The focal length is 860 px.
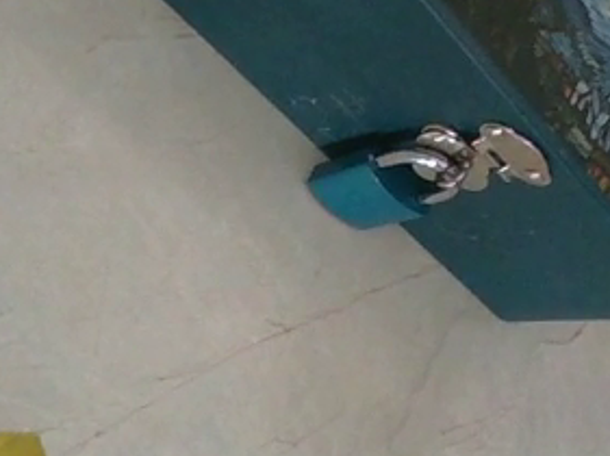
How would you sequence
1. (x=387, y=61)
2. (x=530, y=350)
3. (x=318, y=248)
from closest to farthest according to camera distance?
1. (x=387, y=61)
2. (x=318, y=248)
3. (x=530, y=350)

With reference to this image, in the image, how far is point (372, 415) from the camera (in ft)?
0.80

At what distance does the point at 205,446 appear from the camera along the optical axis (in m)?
0.21

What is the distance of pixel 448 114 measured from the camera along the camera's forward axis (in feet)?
0.65

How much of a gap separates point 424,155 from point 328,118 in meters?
0.03

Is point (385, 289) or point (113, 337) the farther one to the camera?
point (385, 289)

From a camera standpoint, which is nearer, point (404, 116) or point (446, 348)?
point (404, 116)

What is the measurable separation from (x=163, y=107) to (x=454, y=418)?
0.13 m

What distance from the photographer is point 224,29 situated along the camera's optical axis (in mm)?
213

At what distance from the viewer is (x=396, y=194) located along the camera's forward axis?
221 millimetres

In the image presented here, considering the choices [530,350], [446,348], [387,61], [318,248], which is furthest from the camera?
[530,350]

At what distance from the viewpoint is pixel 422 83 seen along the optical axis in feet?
0.63

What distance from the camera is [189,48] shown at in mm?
220

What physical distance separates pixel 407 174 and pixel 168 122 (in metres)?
0.06

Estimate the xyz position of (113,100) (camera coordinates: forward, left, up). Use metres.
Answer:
(0.207, 0.044, 0.030)

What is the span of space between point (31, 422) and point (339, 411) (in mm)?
82

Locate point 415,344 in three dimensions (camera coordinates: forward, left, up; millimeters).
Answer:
(257, -34, -34)

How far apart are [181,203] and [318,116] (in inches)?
1.65

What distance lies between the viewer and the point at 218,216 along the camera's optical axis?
0.725ft

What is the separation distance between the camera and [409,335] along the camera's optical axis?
255 millimetres

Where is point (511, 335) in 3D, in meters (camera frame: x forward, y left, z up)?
(0.282, -0.069, -0.036)

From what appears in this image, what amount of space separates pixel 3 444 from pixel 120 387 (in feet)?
0.37

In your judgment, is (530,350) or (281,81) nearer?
(281,81)
